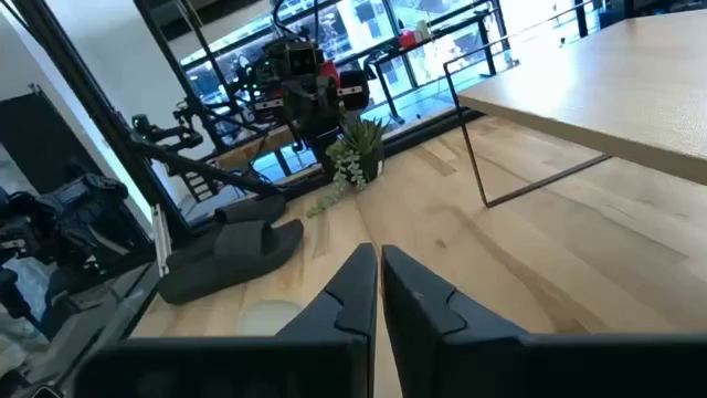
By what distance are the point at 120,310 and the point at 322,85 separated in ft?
1.669

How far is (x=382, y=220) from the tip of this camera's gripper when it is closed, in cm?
41.2

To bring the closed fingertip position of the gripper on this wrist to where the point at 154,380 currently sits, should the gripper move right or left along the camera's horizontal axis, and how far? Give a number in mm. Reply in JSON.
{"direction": "left", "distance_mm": 30}

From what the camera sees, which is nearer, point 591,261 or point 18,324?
point 591,261

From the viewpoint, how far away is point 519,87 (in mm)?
337

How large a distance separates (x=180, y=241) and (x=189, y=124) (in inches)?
72.77

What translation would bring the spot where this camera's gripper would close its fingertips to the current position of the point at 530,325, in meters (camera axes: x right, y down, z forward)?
(0.130, 0.080, 0.172)

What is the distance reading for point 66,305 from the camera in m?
0.727

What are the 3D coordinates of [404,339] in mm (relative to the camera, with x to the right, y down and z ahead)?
(12, 32, 81)

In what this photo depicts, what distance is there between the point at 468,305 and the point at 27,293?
0.856 meters

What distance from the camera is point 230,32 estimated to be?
11.787ft

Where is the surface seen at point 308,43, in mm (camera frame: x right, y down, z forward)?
(-69, -249, 569)

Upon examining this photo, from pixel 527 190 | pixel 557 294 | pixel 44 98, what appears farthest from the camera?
pixel 44 98

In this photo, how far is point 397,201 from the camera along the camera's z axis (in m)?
0.553

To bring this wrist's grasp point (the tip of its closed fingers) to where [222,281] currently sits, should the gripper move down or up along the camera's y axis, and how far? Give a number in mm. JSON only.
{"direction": "down", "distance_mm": 99}

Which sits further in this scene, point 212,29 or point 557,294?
point 212,29

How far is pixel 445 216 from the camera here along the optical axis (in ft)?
1.514

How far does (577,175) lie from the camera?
17.07 inches

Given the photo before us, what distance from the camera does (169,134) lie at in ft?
5.552

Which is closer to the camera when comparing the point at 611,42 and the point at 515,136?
the point at 611,42

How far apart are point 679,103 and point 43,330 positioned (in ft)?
2.949

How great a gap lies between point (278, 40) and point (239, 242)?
332mm

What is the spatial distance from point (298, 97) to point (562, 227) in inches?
15.45

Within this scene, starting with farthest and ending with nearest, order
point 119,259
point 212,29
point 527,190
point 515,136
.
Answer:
1. point 212,29
2. point 119,259
3. point 515,136
4. point 527,190

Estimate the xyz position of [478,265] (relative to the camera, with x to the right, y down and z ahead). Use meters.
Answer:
(0.126, 0.065, 0.357)

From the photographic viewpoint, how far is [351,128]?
0.641 m

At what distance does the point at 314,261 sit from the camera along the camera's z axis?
0.492m
